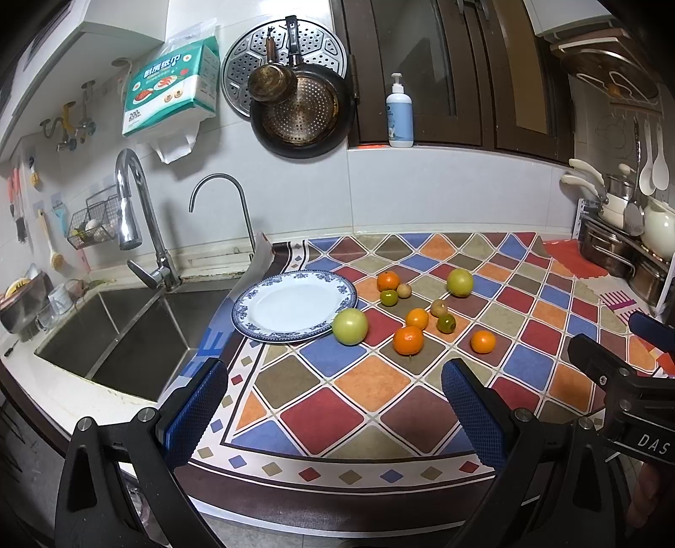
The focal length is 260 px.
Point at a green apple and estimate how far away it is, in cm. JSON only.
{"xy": [349, 326], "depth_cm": 33.8}
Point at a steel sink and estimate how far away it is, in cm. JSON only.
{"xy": [113, 332], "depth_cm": 45.4}
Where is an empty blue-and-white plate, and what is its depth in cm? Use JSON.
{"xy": [270, 329], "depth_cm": 39.7}
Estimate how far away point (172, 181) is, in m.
0.565
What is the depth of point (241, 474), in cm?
19.5
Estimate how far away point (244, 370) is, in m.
0.326
